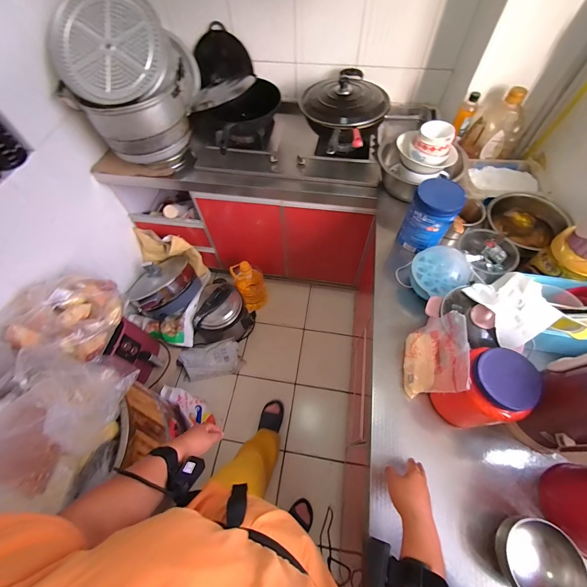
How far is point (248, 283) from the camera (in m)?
1.393
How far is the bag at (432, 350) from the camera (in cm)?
61.8
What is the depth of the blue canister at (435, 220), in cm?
79.5
